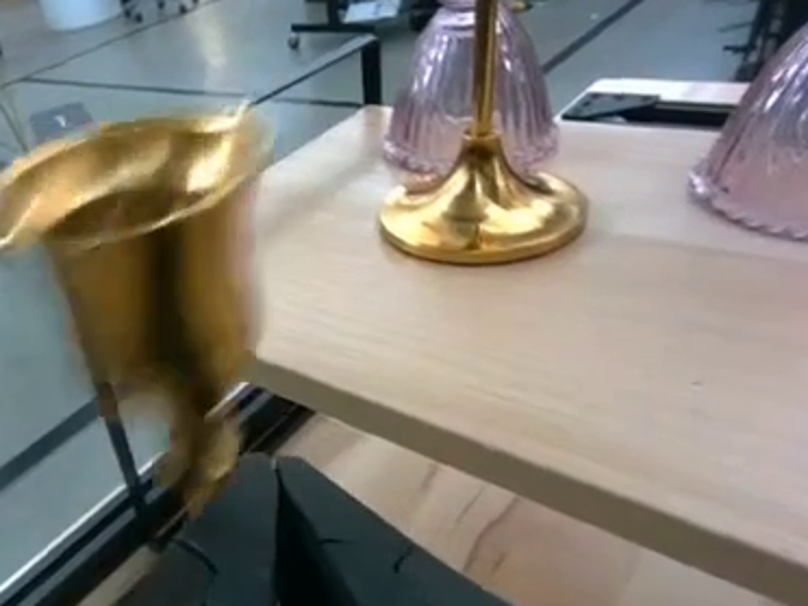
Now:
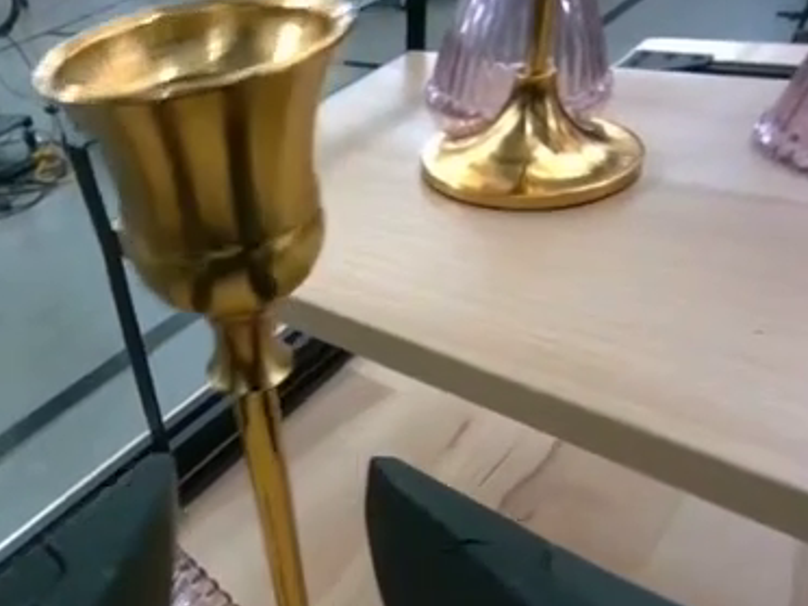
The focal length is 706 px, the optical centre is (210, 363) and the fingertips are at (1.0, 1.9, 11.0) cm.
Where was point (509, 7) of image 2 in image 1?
[456, 67]
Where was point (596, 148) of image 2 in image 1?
[543, 202]
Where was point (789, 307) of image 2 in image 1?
[726, 357]
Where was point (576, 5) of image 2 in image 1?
[518, 64]
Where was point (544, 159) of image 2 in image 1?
[495, 216]
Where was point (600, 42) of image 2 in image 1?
[544, 98]
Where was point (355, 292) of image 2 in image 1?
[314, 351]
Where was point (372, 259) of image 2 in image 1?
[331, 318]
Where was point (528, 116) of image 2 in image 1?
[477, 176]
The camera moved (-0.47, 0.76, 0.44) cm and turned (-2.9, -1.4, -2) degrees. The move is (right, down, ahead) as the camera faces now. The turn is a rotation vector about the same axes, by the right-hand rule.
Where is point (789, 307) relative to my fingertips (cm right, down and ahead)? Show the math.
Match in image 1: (726, 357)
Lens distortion: small
Corrected for the turn = (726, 357) rotated by (2.9, 1.4, 2) degrees = (754, 339)
Disparity in x = 754 - 789 = -35 px
Pixels from centre = 754 - 210 = 544 px
Depth = (focal length · move right - pixels from centre · move ahead) / disparity = (706 · (-0.47) - 544 · 0.44) / (-35) = (-331.82 - 239.36) / (-35) = -571.18 / (-35) = 16.3 cm
Right of the camera ≈ 13.6 cm
Down from the camera ≈ -1.3 cm
Offset = (right, down, depth) - fingertips = (13.6, -1.3, 16.3) - (1.0, 1.9, 11.0) = (12.6, -3.2, 5.3) cm
Between the fingers? no
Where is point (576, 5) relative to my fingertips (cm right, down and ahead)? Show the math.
Match in image 1: (518, 64)
Lens distortion: small, but the parallax is too slight for a reliable depth
Depth by eye ≈ 25.3 cm
Right of the camera ≈ 13.3 cm
Down from the camera ≈ -13.0 cm
Offset = (right, down, depth) - fingertips = (13.3, -13.0, 25.3) - (1.0, 1.9, 11.0) = (12.3, -14.9, 14.3) cm
Between the fingers? no
